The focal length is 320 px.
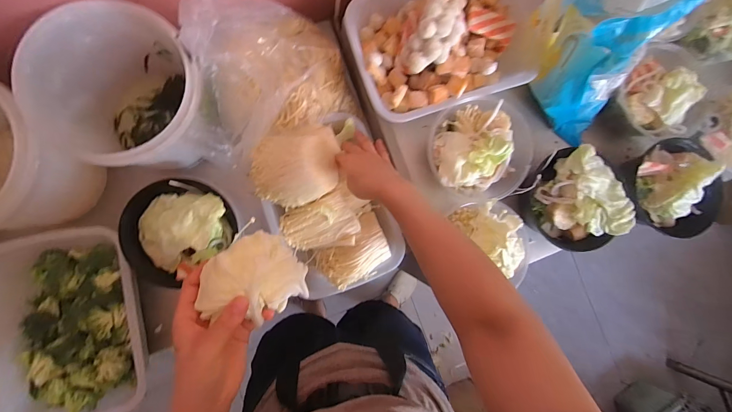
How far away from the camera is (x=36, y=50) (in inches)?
16.55

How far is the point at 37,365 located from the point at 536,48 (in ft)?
3.078

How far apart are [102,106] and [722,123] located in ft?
3.608

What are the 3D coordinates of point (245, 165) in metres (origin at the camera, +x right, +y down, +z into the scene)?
(-0.193, -0.066, 0.520)

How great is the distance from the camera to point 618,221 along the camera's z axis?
50.9 cm

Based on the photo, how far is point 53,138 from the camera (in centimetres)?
44.3

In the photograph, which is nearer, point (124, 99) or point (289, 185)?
point (289, 185)

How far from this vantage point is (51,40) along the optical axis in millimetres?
429

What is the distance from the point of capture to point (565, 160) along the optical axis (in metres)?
0.518

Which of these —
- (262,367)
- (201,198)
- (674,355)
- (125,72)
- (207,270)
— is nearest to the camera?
(207,270)

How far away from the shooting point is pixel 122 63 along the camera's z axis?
1.760ft

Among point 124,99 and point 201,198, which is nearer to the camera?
point 201,198

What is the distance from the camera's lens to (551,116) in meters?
0.578

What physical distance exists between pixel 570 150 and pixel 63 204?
2.672 ft

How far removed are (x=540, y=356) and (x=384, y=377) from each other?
22.4 cm

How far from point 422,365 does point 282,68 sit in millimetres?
544

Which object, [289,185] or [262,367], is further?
[262,367]

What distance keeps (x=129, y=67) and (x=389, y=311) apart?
68.8 cm

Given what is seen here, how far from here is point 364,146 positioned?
0.532 m

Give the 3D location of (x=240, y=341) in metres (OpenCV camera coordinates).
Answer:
(-0.136, 0.148, 0.353)

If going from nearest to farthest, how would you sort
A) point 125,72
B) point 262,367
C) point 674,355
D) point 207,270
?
point 207,270, point 125,72, point 262,367, point 674,355

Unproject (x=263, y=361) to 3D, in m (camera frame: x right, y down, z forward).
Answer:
(-0.231, 0.351, 0.731)

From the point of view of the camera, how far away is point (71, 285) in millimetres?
534
